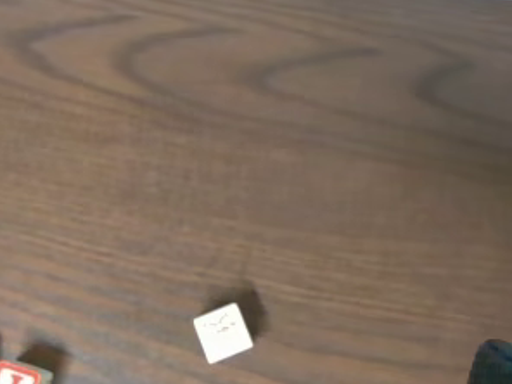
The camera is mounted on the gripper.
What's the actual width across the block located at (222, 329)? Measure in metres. 0.030 m
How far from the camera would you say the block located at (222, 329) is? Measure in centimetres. 36.4 cm
